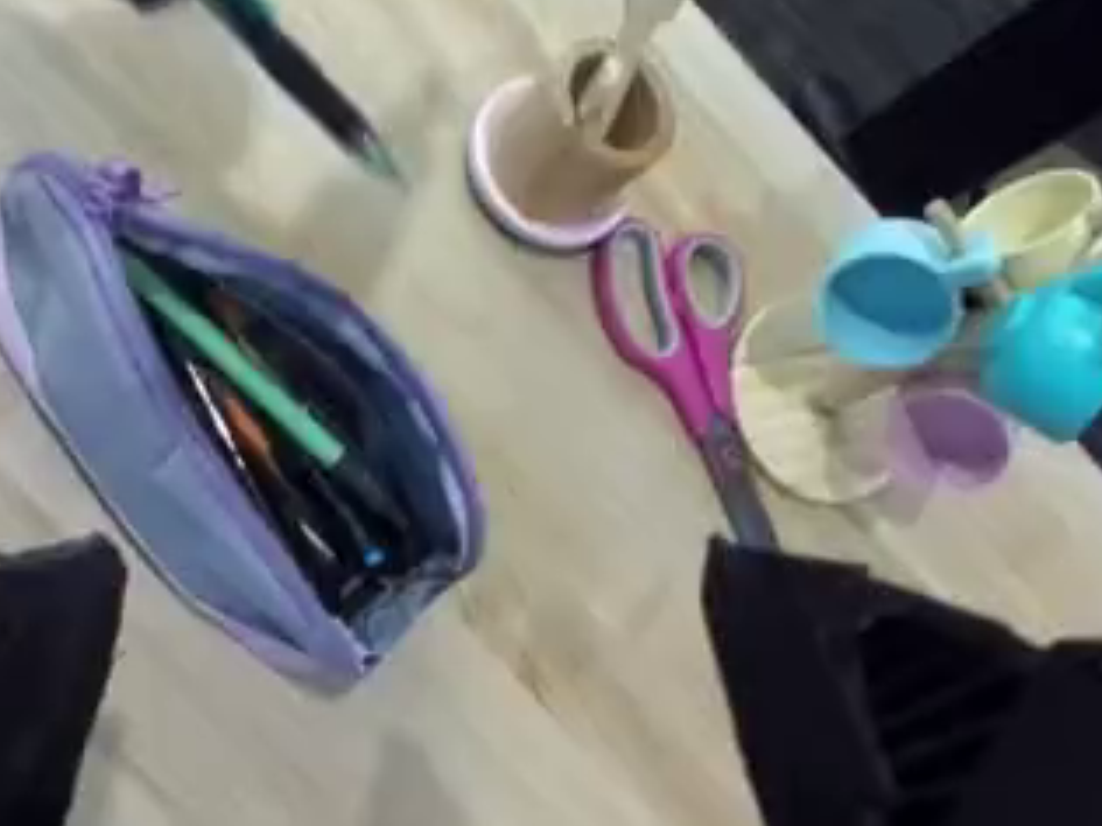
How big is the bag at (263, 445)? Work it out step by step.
Real size ≈ 20.7 cm
Opposite edges: (4, 186), (425, 607)
Size in the image = √((425 - 4)² + (607 - 186)²) = 595 px
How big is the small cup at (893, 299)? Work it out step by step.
Real size ≈ 6.1 cm
Opposite edges: (850, 363), (937, 236)
Size in the image = √((937 - 850)² + (363 - 236)²) = 154 px
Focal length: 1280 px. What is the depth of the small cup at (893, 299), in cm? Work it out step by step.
Distance from the camera = focal length · real size / size in the image = 1280 · 6.1 / 154 = 50.7 cm
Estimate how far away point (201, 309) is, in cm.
46.1
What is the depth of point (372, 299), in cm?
54.1
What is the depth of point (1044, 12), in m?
1.371
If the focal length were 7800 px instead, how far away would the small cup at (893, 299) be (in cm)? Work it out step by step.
Distance from the camera = focal length · real size / size in the image = 7800 · 6.1 / 154 = 309.0 cm
